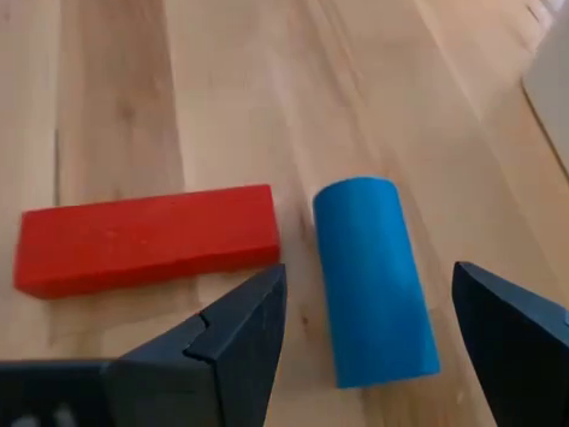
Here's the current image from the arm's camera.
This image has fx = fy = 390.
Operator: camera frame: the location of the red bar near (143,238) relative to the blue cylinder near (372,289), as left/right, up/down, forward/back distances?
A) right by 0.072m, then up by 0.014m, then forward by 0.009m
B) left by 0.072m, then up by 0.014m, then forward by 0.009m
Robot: B) left by 0.072m, then up by 0.014m, then forward by 0.009m
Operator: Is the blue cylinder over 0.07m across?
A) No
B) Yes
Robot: A) No
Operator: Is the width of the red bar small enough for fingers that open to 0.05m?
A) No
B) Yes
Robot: B) Yes
